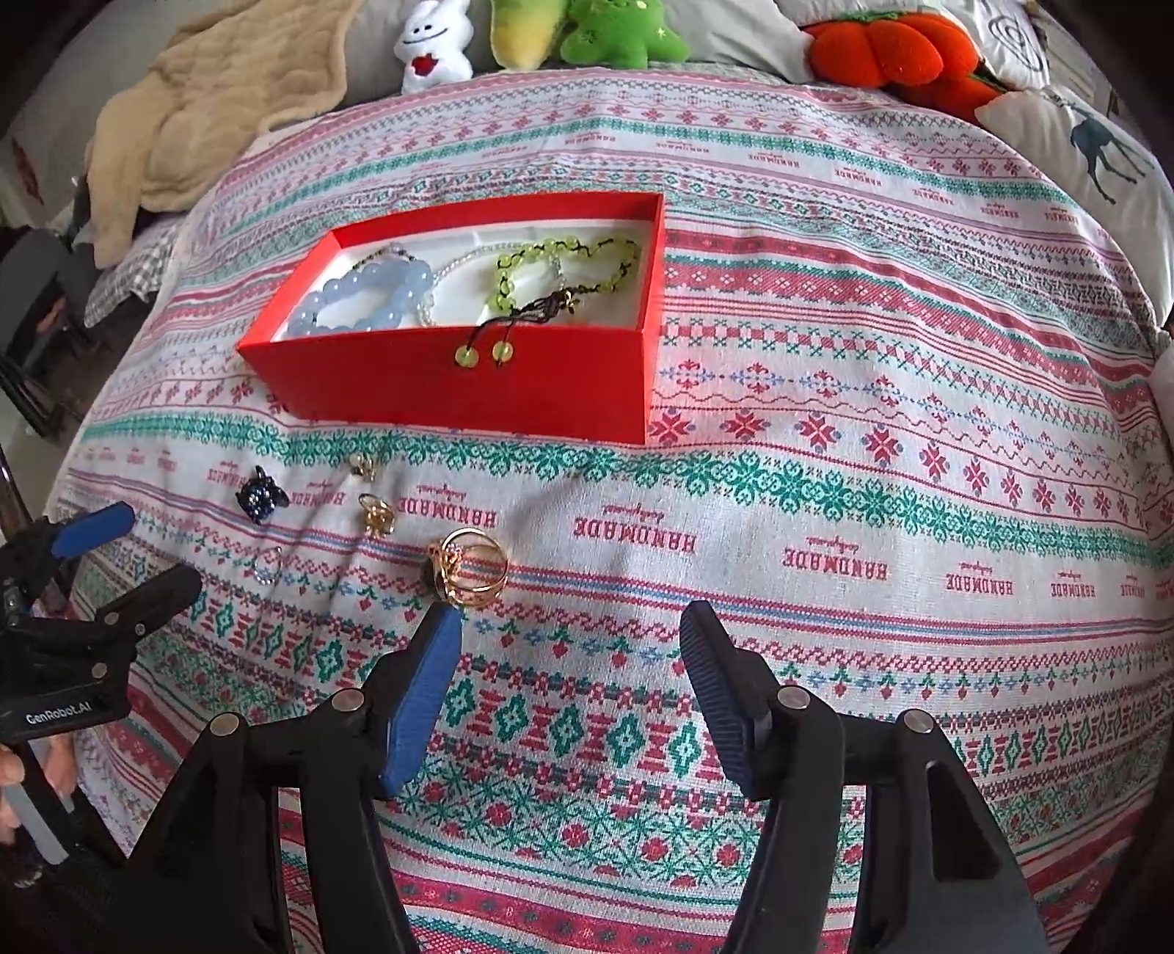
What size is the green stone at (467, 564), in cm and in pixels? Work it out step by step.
Actual span: about 2.9 cm
Edge pixels: (464, 608), (471, 527)
Span in the image = sqrt((471 - 464)^2 + (608 - 527)^2) = 81 px
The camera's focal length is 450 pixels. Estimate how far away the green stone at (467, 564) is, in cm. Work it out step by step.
Distance = focal length * actual span / span in the image = 450 * 2.9 / 81 = 16.1 cm
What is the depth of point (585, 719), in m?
0.123
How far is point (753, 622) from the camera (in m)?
0.133
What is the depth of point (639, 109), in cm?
27.2
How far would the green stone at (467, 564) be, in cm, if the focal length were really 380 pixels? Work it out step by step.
Distance = focal length * actual span / span in the image = 380 * 2.9 / 81 = 13.6 cm
